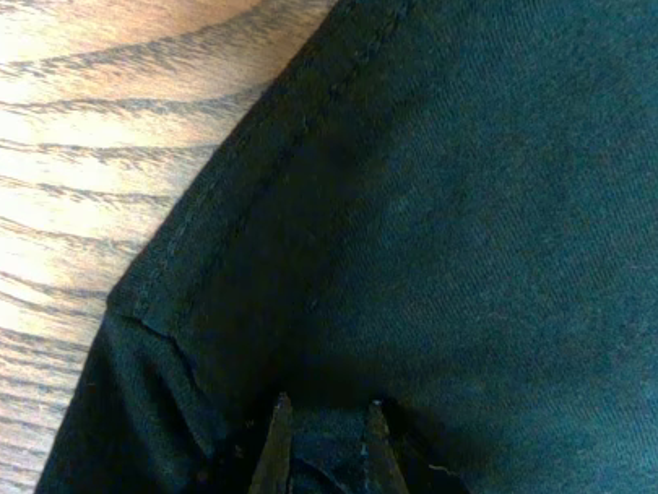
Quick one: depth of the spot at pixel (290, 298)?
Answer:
9.6 centimetres.
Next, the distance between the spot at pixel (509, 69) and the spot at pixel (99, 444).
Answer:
10.1 centimetres.
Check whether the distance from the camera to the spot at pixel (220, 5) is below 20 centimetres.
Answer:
Yep.
